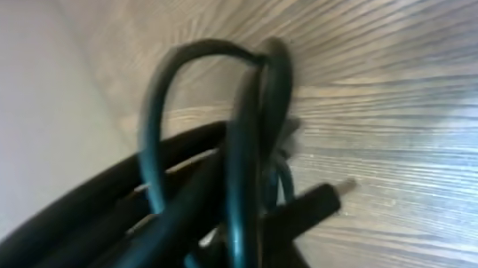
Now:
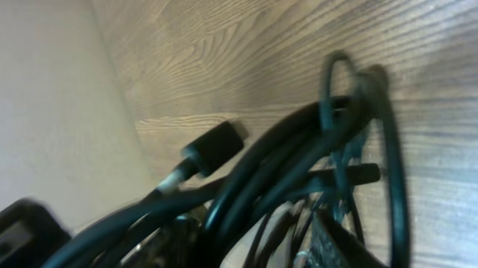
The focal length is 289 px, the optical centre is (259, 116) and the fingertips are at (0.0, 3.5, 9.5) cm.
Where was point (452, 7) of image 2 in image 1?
out of view
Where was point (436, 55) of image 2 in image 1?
[398, 34]
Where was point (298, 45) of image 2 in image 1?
[262, 33]
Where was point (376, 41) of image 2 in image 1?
[336, 24]
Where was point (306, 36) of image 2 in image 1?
[269, 22]
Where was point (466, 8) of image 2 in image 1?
out of view
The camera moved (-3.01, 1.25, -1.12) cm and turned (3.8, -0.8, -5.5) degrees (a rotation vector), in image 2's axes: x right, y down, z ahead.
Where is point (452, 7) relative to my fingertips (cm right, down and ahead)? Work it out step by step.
Match in image 1: out of view, so can't triangulate
Depth ≈ 21.5 cm
Right of the camera ≈ 14.5 cm
Down from the camera ≈ -8.2 cm
From the fingertips = (right, down, depth) − fingertips = (14.5, -8.2, 21.5) − (0.0, 3.5, 9.5) = (14.5, -11.7, 12.0) cm
Is that point where the fingertips would close? no
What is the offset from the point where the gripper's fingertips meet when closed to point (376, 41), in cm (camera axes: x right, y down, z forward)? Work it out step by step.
Match in image 1: (336, 24)
Lens distortion: small
Corrected for the turn = (336, 24) rotated by (-3.8, 0.8, 5.5) degrees = (346, 52)
Disparity in x = 346 − 376 = -30 px
Pixels from centre = 346 − 259 = 87 px
Depth = (focal length × move right − pixels from centre × move ahead) ÷ disparity = (289 × (-3.01) − 87 × (-1.12)) ÷ (-30) = (-869.89 − (-97.44)) ÷ (-30) = -772.45 ÷ (-30) = 25.7 cm
Right of the camera = (x − centre x) × depth ÷ focal length = (376 − 259) × 25.7 ÷ 289 = 10.4 cm
Down from the camera = (y − centre y) × depth ÷ focal length = (41 − 116) × 25.7 ÷ 289 = -6.7 cm
From the fingertips = (right, down, depth) − fingertips = (10.4, -6.7, 25.7) − (0.0, 3.5, 9.5) = (10.4, -10.2, 16.2) cm
Is that point where the fingertips would close? no
